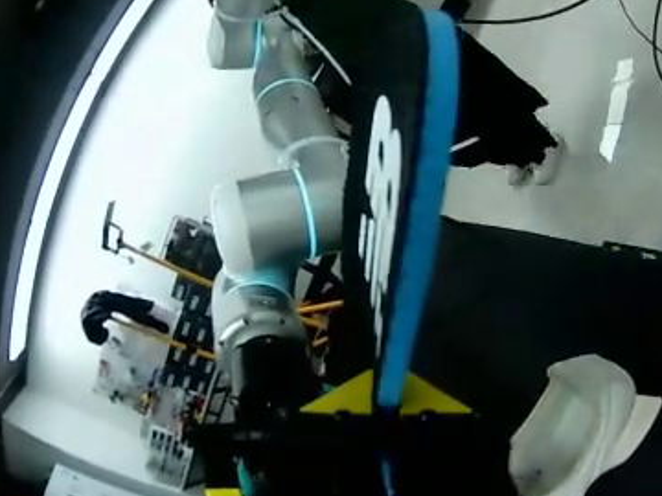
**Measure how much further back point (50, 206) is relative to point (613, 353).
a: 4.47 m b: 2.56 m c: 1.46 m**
b: 2.56 m

